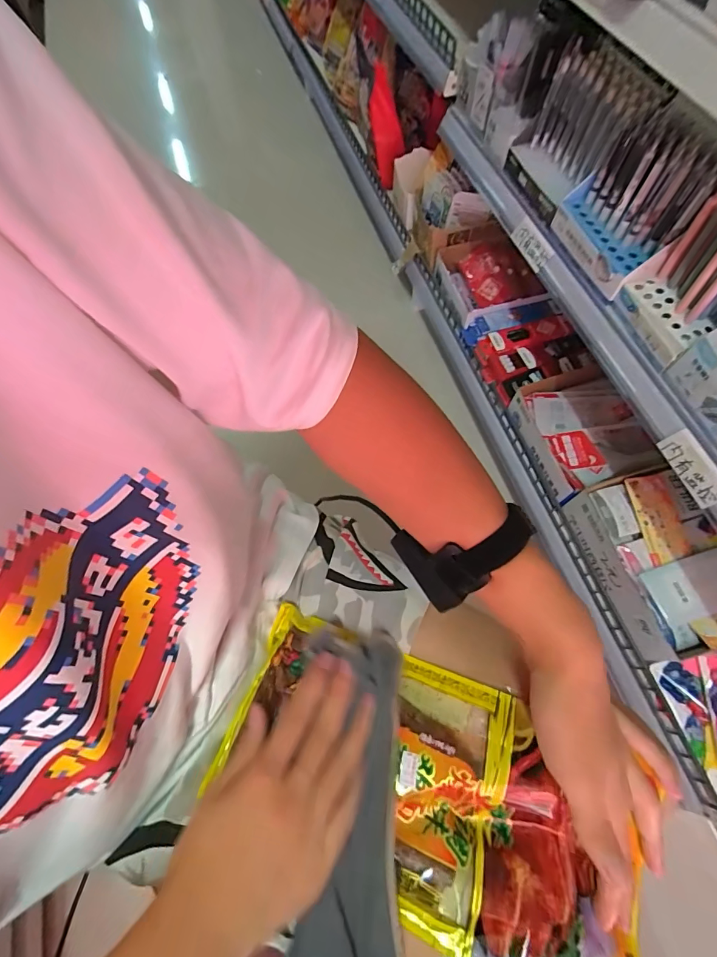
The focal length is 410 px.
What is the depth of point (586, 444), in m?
0.73
